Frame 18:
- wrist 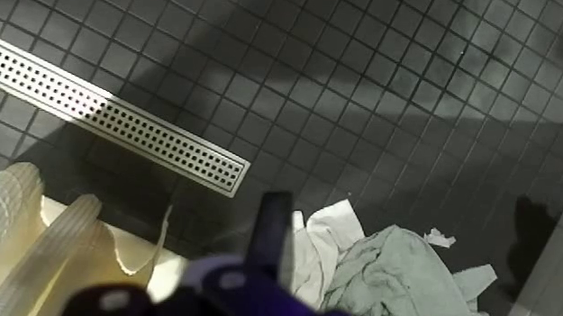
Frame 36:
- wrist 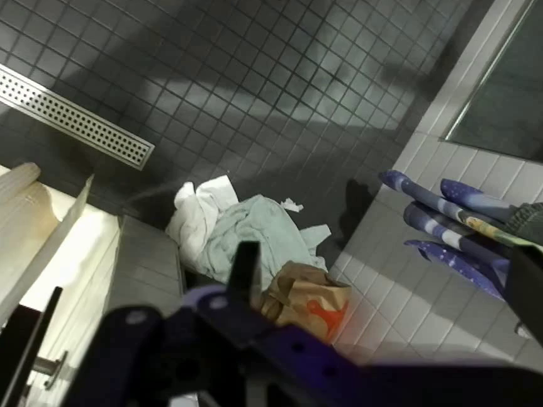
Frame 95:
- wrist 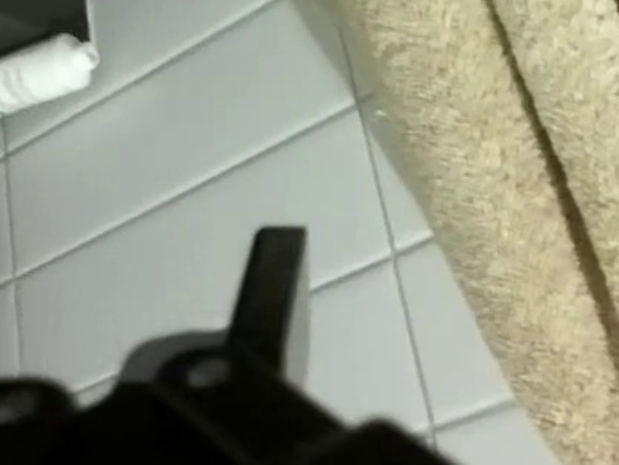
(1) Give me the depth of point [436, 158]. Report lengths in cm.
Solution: 32cm
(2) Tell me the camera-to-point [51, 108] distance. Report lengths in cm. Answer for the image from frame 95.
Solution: 59cm
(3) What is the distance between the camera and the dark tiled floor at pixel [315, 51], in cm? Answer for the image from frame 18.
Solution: 126cm
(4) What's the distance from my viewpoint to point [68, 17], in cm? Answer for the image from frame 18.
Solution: 122cm
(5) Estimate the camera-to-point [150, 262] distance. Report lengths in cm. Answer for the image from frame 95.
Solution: 53cm
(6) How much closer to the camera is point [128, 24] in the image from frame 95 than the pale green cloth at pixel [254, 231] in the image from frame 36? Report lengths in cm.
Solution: 72cm
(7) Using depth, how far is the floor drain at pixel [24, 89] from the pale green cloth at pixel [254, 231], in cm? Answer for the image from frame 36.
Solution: 66cm
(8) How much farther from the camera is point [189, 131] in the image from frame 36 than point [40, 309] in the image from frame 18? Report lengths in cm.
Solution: 41cm
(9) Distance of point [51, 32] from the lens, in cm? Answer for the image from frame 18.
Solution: 123cm
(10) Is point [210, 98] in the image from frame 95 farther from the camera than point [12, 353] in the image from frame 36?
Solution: no
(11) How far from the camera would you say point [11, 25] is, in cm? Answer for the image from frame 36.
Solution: 112cm
